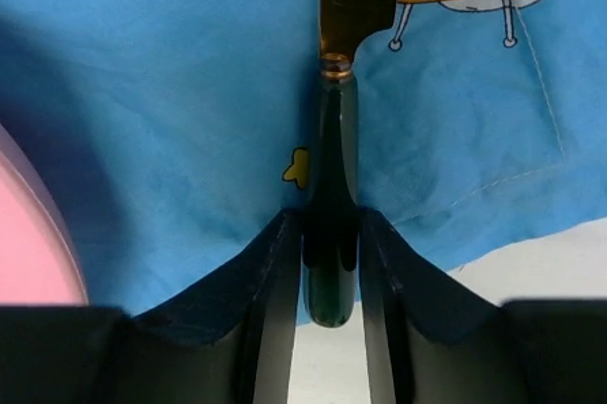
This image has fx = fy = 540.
Q: Work out how far the dark handle is from the camera's viewpoint. No need to be exact. Spell it out.
A: Five inches.
Q: 0.9 inches of clearance, enough for the dark handle? True or false?
A: True.
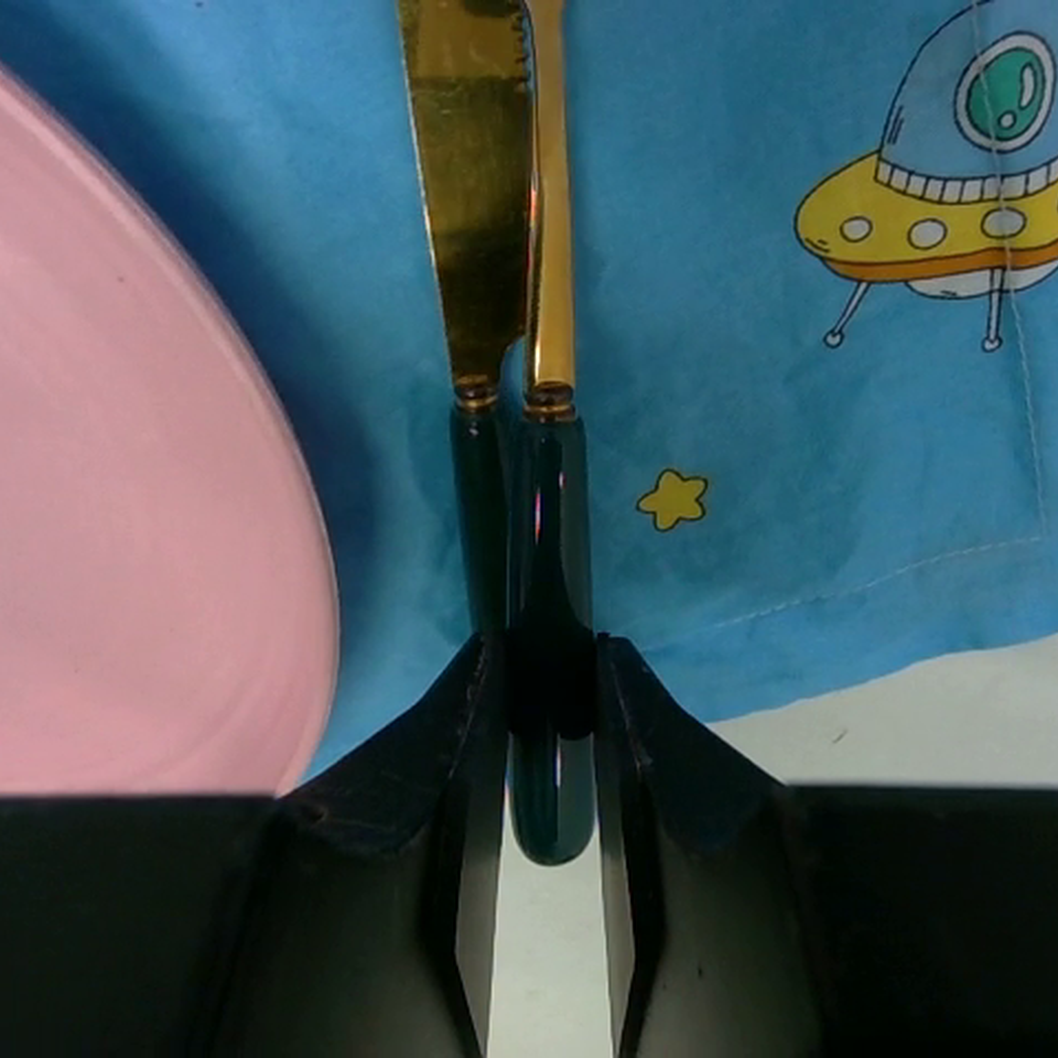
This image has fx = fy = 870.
Q: Work out how far the dark handle at (549, 560) is from the camera's viewpoint. No need to be exact. Spell it out.
A: Five inches.
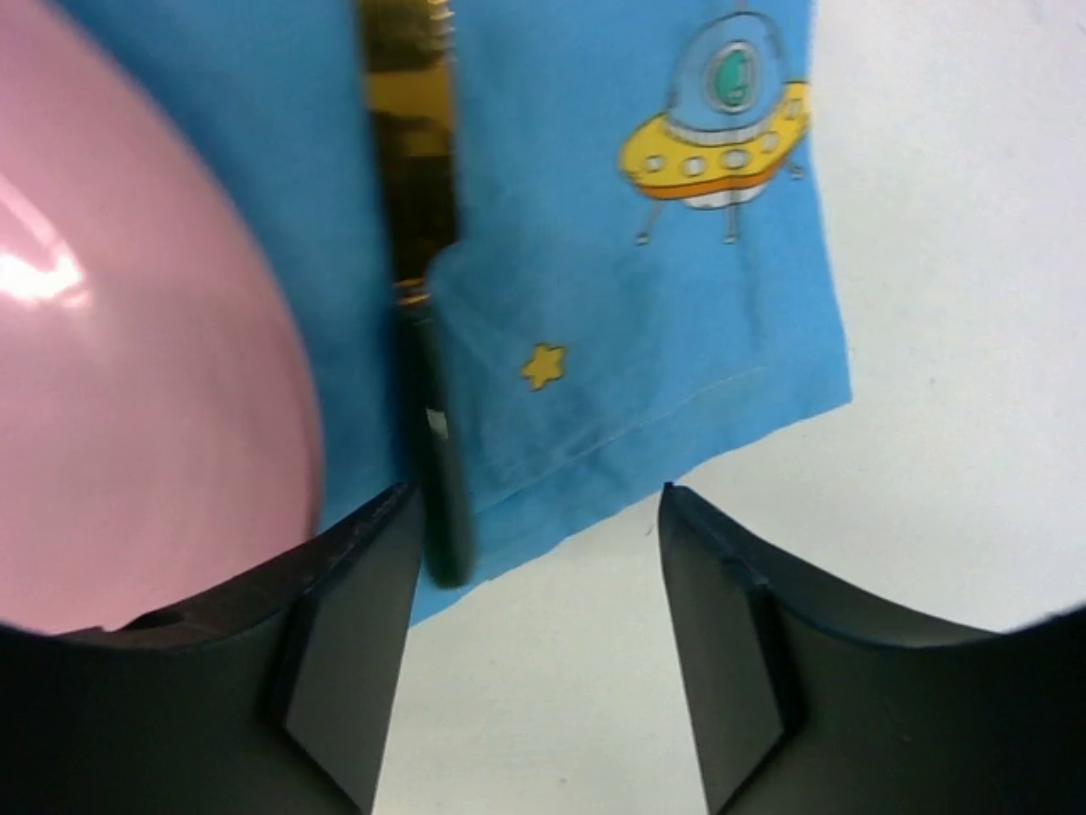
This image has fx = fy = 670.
Q: Work out how far the knife is from the camera's viewpoint. No need to be exact. Spell it out.
A: Five inches.
